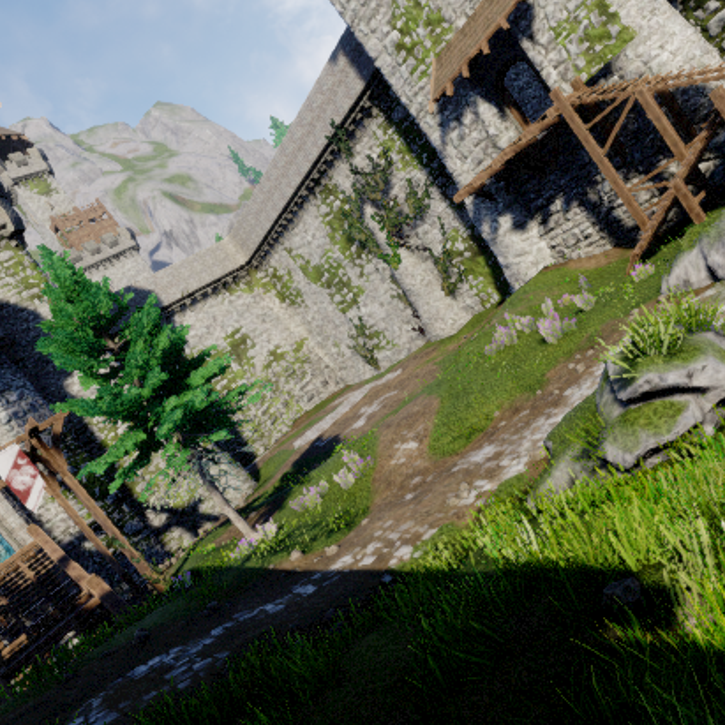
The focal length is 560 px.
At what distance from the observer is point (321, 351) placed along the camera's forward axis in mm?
48318

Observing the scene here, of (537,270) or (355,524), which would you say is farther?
(537,270)

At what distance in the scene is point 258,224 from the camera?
143 ft

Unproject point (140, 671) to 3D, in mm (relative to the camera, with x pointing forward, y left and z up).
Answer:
(10111, 3704, -5234)

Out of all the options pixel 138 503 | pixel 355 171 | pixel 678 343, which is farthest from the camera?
pixel 355 171

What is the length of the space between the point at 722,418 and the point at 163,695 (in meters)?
8.73

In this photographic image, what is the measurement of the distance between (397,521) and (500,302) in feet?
72.1

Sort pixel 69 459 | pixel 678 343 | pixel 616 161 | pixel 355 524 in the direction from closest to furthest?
pixel 678 343
pixel 355 524
pixel 616 161
pixel 69 459

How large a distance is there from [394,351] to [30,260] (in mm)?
22772

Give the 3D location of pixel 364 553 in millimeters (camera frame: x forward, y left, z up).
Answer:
(11384, -91, -3798)

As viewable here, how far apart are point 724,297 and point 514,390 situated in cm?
577

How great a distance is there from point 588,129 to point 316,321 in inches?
1144

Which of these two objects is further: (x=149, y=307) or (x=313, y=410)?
(x=313, y=410)

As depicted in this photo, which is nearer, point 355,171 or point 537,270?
point 537,270

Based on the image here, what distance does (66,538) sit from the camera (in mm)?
26881

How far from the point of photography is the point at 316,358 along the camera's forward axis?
4818cm

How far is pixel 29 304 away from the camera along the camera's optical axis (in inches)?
1275

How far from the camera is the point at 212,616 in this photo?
11698mm

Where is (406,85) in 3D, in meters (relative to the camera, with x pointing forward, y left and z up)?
(25.23, -2.09, 12.51)

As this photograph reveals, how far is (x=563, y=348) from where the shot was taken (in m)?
16.0

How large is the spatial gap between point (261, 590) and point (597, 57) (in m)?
20.0

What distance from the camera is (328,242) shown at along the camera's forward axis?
39.9m

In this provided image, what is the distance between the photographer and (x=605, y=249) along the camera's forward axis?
883 inches
